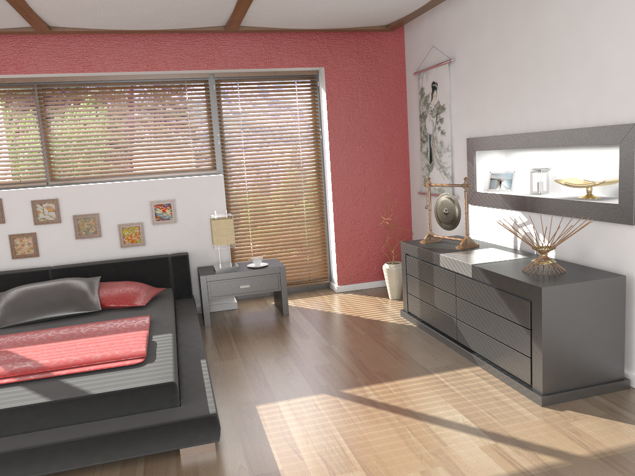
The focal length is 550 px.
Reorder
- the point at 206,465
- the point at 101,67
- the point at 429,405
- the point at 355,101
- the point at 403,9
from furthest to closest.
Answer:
the point at 355,101 > the point at 101,67 > the point at 403,9 > the point at 429,405 > the point at 206,465

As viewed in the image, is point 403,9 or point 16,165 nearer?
point 403,9

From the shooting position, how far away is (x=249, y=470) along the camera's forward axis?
2.36 meters

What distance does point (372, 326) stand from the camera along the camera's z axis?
13.8 ft

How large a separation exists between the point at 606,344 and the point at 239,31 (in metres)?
3.52

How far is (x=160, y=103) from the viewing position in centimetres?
482

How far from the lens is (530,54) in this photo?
3444mm

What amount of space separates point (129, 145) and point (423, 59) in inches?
106

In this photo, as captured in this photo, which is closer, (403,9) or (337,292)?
(403,9)

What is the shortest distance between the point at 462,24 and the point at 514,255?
6.12ft

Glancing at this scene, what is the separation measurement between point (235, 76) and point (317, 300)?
84.9 inches

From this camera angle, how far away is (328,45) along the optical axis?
4.97 metres

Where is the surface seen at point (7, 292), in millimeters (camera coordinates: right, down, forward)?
(-2164, 383, 3842)

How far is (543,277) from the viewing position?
287 cm

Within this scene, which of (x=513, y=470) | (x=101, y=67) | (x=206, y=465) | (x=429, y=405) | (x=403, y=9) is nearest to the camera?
(x=513, y=470)

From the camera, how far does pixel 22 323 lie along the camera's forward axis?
3.69 meters

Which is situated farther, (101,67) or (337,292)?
(337,292)

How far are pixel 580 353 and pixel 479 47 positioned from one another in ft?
7.54

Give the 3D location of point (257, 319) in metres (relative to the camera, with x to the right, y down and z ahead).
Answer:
(-0.50, 0.68, 4.57)

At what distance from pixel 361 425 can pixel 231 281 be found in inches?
82.0

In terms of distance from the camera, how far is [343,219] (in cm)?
522

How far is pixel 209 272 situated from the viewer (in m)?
4.51

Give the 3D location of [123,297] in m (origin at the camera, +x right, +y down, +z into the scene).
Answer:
(-1.40, 0.43, 3.97)
